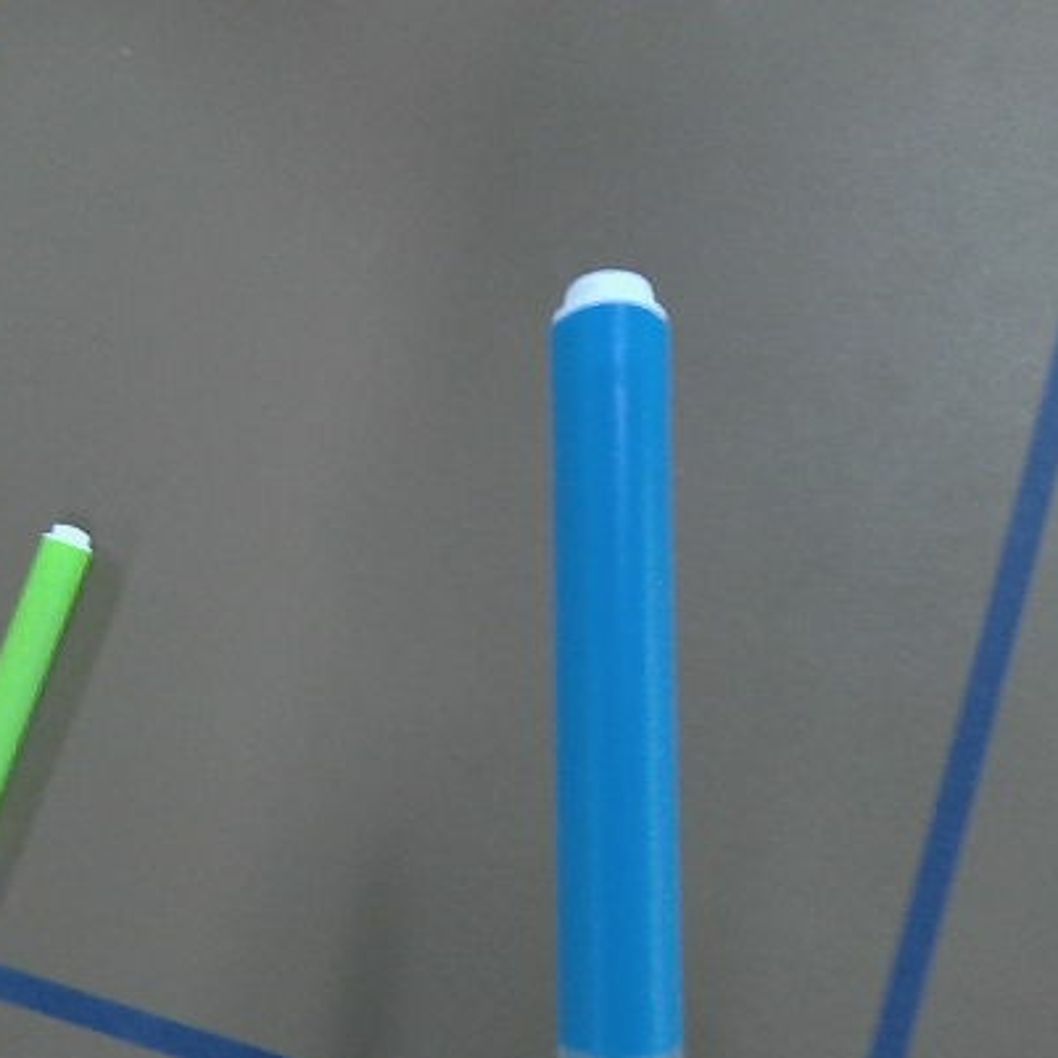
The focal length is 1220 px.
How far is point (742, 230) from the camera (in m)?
0.394
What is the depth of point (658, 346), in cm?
15.3
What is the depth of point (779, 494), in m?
0.377
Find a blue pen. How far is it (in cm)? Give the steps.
Position in the image: (616, 779)
Edges: (561, 768), (675, 767)
Size in the image = sqrt((675 - 561)**2 + (768 - 767)**2) = 114 px
True size ~ 1.4 cm
Depth = focal length * true size / size in the image = 1220 * 1.4 / 114 = 15.0 cm
